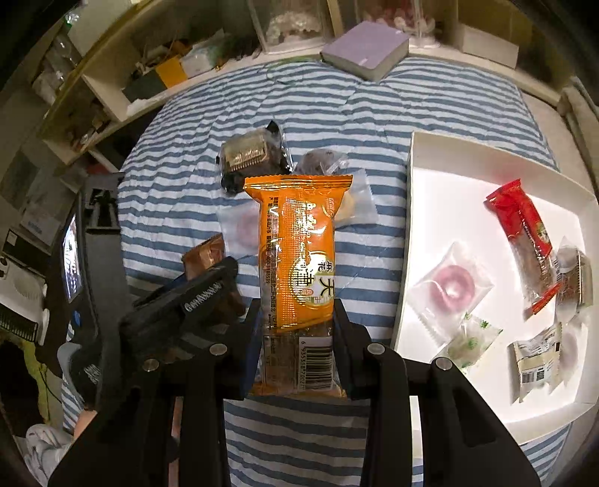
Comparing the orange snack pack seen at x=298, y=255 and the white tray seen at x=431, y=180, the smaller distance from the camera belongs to the orange snack pack.
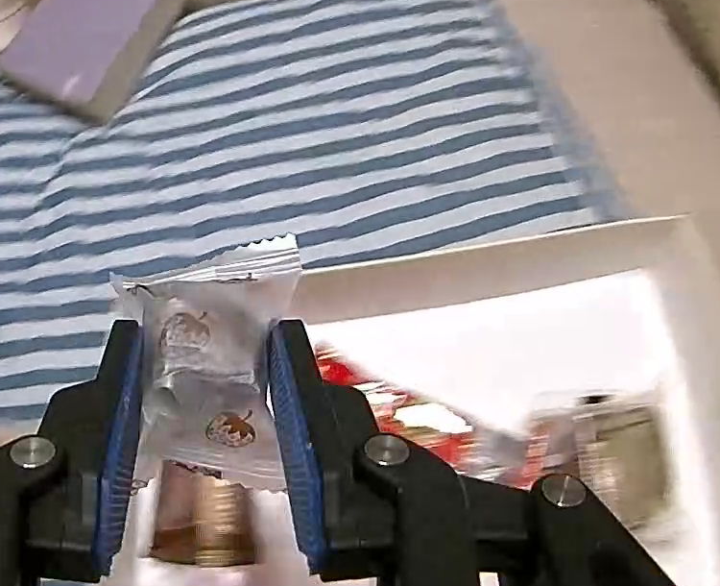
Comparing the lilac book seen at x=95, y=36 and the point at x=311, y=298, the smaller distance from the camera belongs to the point at x=311, y=298.
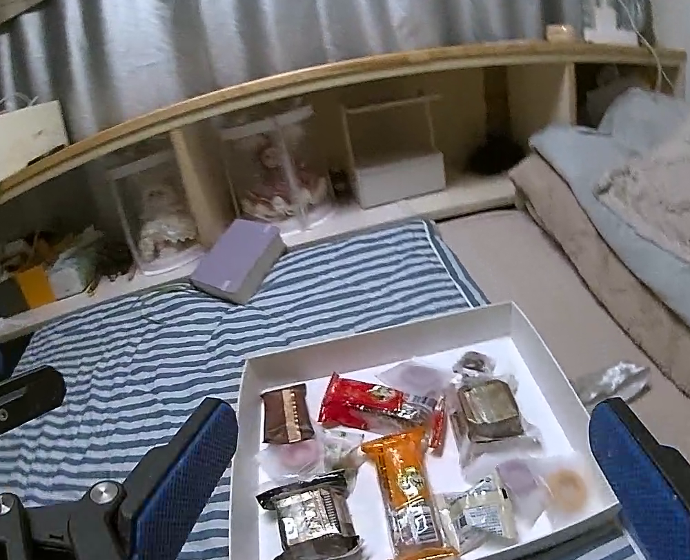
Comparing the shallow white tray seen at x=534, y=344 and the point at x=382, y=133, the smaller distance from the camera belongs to the shallow white tray seen at x=534, y=344.
